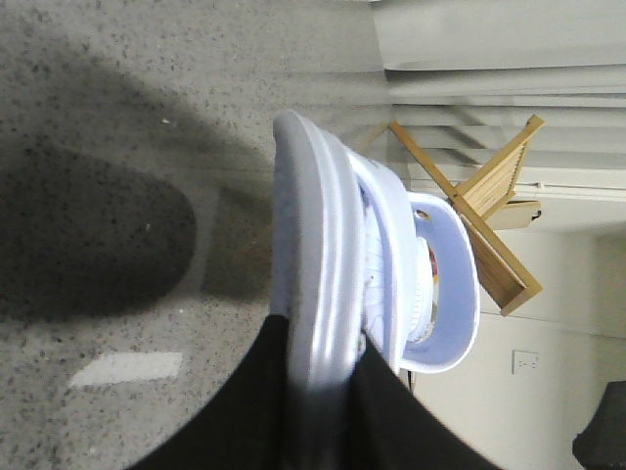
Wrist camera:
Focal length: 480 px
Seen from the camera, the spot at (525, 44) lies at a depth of 75.4 centimeters.
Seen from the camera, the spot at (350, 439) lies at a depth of 8.7 centimeters.
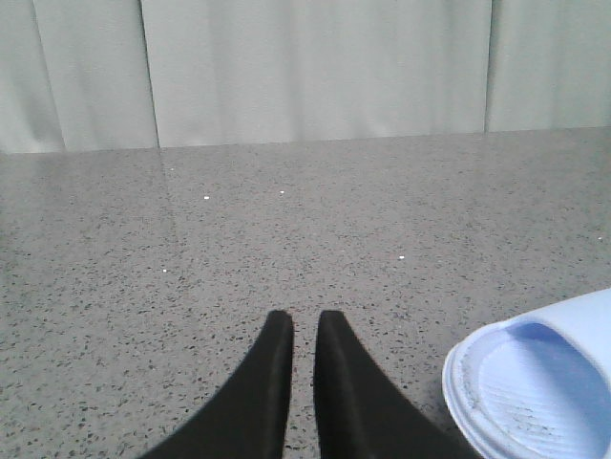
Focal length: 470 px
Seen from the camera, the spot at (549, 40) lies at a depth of 60.7 centimeters.
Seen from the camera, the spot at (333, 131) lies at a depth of 64.7 centimeters.
